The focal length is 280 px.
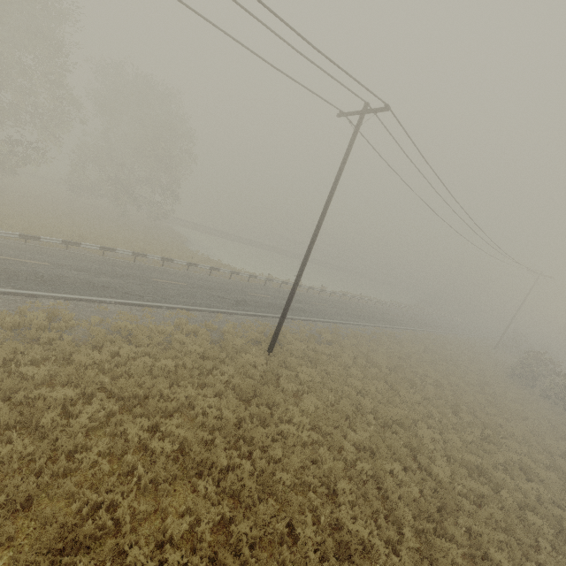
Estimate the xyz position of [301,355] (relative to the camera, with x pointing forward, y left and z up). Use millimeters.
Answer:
(15492, -992, -3946)

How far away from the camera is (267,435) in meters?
8.95

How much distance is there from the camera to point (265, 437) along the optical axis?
8.67 metres

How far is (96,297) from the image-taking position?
530 inches

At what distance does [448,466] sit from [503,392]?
14.9m

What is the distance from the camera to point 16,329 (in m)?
9.65

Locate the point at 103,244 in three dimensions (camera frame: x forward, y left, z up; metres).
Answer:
(21.78, 13.78, 2.96)

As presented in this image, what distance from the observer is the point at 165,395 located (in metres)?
9.09

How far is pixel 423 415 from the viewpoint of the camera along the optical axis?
47.0ft

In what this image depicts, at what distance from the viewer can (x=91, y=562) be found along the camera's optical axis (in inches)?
184

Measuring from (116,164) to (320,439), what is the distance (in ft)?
112

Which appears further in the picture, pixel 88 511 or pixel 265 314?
pixel 265 314

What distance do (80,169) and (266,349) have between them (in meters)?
31.2

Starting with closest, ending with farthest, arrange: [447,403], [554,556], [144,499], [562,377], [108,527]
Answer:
[108,527] < [144,499] < [554,556] < [447,403] < [562,377]

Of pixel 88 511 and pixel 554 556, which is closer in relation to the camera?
pixel 88 511

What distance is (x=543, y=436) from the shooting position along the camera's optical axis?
16438 mm

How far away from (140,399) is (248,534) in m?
5.00

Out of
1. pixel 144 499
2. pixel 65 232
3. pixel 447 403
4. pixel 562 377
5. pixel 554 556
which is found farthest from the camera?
pixel 562 377

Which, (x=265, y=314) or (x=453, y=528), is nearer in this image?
(x=453, y=528)

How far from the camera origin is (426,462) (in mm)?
10367

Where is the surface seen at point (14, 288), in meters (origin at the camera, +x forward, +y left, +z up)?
(11.66, 11.06, -0.24)
